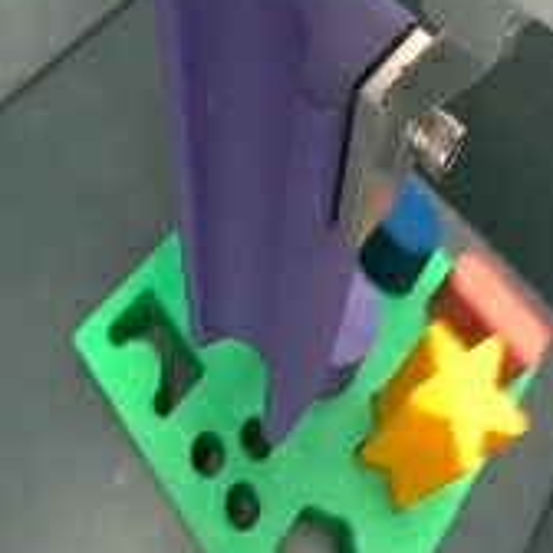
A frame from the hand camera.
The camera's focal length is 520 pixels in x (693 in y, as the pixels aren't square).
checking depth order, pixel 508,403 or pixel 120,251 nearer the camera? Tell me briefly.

Pixel 508,403, by the look of it.

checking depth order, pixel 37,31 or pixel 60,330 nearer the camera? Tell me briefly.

Pixel 60,330, by the look of it.

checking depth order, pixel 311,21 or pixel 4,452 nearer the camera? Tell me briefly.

Pixel 311,21, by the look of it.

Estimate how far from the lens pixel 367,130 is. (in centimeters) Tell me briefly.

It's roughly 10.9 centimetres from the lens.

